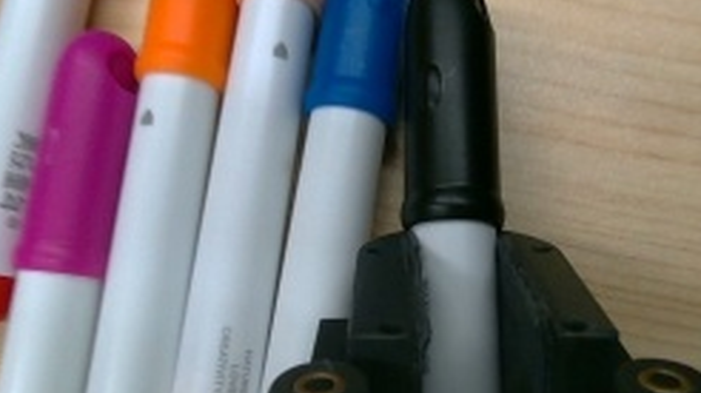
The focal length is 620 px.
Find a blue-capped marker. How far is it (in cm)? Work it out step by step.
Position in the image: (360, 12)
Edges: (306, 148), (377, 159)
Size in pixels = √((377 − 306)² + (159 − 148)²) = 72 px
True size ≈ 1.3 cm
Depth = focal length × true size / size in pixels = 620 × 1.3 / 72 = 11.2 cm
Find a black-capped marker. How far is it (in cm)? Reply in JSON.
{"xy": [451, 81], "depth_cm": 9.2}
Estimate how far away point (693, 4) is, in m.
0.129
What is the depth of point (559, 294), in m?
0.076
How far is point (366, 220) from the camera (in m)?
0.112
